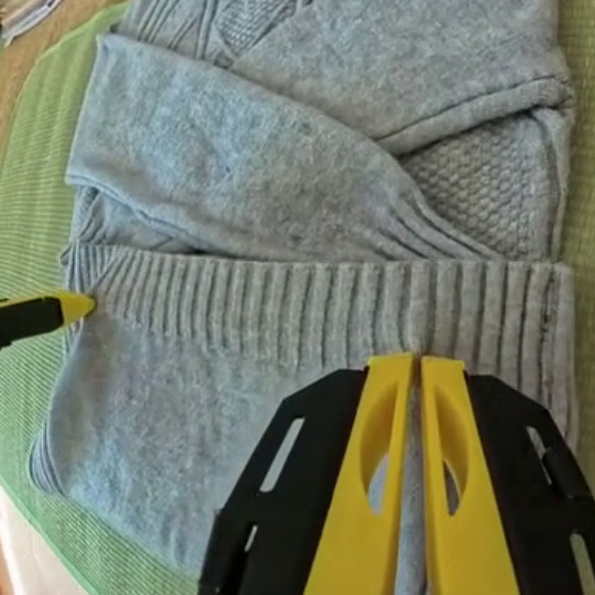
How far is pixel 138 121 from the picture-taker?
14.12 inches

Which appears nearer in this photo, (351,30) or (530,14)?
(530,14)

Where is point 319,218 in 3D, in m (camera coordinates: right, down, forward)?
(0.011, -0.044, 0.243)

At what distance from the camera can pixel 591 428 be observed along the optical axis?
0.160 meters

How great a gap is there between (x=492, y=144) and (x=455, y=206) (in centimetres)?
3.8

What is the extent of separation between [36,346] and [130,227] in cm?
25.9

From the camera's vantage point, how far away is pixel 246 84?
278mm

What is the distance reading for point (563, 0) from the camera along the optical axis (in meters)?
0.183

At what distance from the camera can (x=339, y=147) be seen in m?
0.228

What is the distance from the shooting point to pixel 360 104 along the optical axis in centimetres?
23.1

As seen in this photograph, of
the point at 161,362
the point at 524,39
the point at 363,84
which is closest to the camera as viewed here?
the point at 524,39

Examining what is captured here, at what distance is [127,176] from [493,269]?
29.9cm

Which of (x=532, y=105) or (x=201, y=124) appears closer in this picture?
(x=532, y=105)

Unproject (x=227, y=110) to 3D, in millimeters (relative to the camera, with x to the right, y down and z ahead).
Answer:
(-51, -125, 285)

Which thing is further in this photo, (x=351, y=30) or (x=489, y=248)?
(x=351, y=30)

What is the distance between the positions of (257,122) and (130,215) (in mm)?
149

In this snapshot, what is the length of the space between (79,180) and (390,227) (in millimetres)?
323

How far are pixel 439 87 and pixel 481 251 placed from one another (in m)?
0.092

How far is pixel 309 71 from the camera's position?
257 millimetres

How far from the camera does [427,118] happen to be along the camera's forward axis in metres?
0.209

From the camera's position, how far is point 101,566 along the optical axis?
0.403 meters

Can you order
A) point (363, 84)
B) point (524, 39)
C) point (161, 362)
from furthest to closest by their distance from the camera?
point (161, 362) > point (363, 84) > point (524, 39)

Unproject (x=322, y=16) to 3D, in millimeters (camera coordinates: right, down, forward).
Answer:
(6, -184, 258)
